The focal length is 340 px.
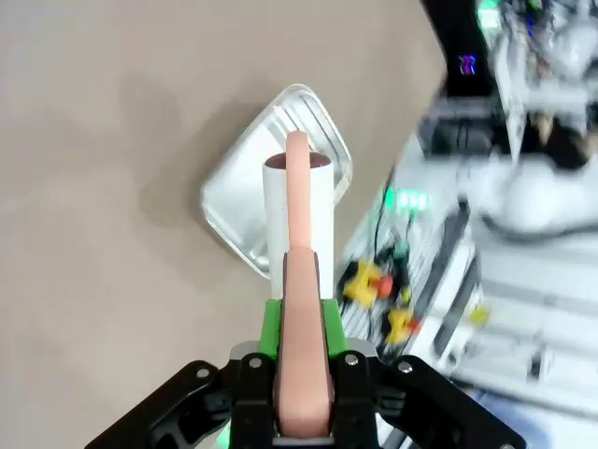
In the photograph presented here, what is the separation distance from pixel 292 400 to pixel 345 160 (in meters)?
0.348

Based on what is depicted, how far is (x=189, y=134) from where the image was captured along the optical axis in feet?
1.056

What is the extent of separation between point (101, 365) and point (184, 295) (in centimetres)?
11.7

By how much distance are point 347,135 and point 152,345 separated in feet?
1.238

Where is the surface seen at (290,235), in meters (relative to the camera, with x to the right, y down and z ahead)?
(-0.004, 0.003, 0.168)

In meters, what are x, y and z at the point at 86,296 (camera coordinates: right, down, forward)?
(-0.196, 0.062, 0.268)

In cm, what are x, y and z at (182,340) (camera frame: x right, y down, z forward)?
(-12.5, 11.9, 34.0)

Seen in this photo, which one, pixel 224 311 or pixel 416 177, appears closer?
pixel 224 311

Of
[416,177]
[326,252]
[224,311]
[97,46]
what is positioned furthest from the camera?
[416,177]

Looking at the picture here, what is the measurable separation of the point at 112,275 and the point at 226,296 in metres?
0.133

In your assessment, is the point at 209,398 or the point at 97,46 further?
the point at 97,46

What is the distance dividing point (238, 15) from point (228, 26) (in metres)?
0.022

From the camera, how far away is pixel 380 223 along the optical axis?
0.812 meters

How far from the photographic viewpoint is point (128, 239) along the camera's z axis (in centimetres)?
29.2

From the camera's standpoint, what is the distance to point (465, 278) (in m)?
1.187

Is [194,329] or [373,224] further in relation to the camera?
[373,224]

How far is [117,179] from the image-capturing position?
0.279m

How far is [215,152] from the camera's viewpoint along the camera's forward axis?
345mm

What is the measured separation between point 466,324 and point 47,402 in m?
1.420

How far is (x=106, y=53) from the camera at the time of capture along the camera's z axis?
0.250 meters

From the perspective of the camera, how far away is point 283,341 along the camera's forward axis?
112 millimetres

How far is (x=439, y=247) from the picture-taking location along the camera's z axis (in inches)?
42.55

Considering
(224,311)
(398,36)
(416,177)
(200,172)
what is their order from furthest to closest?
1. (416,177)
2. (398,36)
3. (224,311)
4. (200,172)
